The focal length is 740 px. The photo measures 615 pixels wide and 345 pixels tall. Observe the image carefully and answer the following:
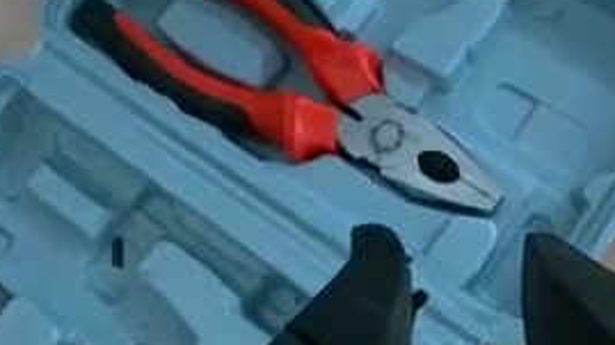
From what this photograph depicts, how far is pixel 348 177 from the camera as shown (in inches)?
9.19

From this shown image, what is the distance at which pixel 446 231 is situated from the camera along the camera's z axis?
22.0 cm

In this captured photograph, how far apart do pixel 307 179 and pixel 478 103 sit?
0.06 meters

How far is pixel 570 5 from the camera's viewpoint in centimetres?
24.0

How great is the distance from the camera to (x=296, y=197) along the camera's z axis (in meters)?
0.23

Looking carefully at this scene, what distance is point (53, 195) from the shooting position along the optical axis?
255mm

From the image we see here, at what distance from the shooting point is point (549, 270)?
8.8 cm

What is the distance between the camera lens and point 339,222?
0.22 metres

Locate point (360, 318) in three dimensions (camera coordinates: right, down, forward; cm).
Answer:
(0.6, 1.5, 7.7)

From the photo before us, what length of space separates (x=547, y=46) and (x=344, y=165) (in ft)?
0.26

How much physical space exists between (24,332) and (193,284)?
5.5 centimetres

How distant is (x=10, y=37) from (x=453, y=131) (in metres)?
0.17

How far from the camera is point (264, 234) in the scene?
225mm

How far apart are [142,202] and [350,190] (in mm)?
67

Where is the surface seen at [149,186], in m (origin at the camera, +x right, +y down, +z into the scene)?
(-0.048, 0.004, 0.241)

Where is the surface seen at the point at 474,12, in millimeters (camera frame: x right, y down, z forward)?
(56, -54, 242)

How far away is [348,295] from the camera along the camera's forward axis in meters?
0.08

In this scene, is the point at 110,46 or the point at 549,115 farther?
the point at 110,46

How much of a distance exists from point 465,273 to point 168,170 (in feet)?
0.32
